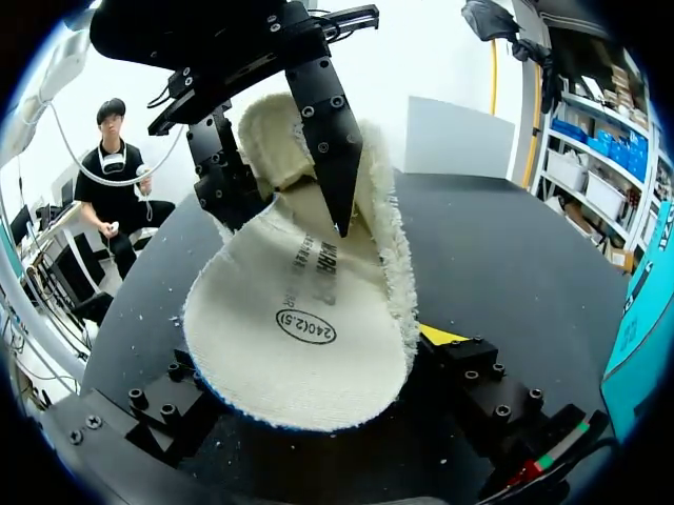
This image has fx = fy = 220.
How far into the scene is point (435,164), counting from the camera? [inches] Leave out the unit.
14.3
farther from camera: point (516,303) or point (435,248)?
point (435,248)
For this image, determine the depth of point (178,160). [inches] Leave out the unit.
47.7
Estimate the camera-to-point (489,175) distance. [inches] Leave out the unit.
15.3
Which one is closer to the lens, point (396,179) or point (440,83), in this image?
point (396,179)
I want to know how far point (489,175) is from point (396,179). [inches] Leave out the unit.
9.8
